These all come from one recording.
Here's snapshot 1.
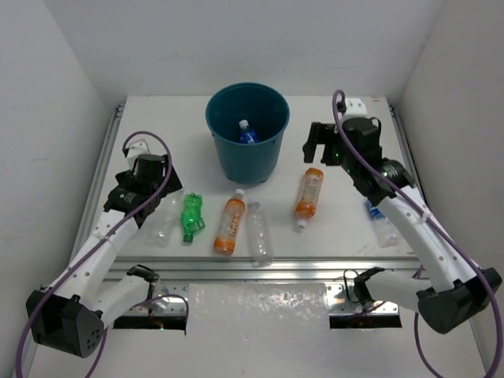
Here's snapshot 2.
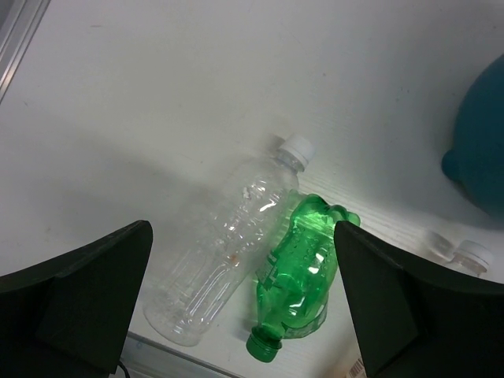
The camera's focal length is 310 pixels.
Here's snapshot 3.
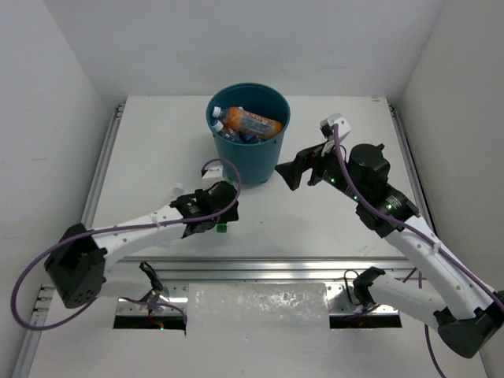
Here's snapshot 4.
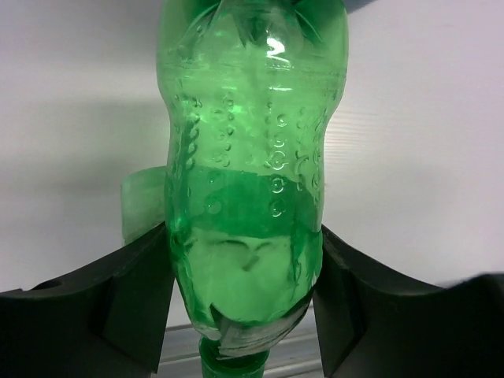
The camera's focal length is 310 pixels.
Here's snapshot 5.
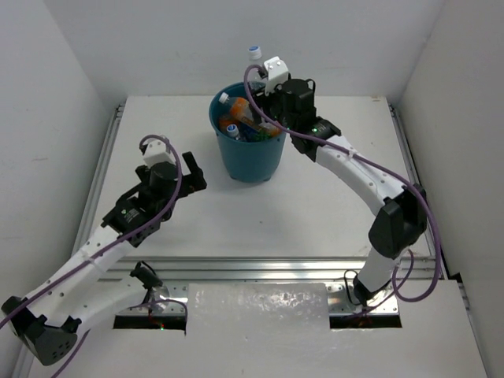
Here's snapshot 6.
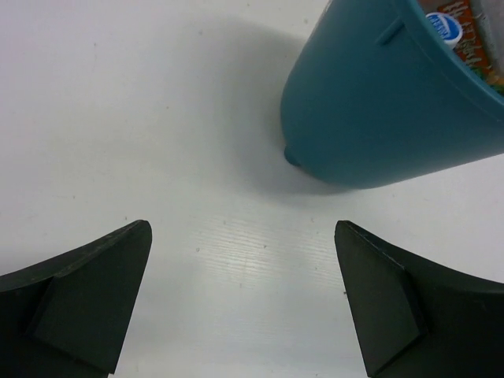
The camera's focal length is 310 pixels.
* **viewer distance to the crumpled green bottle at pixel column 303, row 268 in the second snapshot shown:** 26.7cm
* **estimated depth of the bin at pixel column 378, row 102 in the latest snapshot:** 22.1cm
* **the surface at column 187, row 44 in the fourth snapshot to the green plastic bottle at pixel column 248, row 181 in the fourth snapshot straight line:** 4.2cm
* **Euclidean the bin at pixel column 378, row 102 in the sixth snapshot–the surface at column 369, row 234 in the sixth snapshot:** 14.0cm
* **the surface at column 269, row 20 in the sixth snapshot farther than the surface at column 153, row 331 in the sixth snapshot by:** 14.6cm
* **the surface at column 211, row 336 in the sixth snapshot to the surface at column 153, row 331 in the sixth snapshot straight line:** 6.6cm
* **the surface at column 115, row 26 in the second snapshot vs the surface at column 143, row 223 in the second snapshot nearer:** the surface at column 143, row 223 in the second snapshot
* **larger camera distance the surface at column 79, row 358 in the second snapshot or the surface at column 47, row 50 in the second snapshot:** the surface at column 47, row 50 in the second snapshot
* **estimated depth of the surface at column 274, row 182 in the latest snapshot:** 42.1cm
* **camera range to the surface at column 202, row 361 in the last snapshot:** 34.5cm
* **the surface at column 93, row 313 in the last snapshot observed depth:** 9.8cm
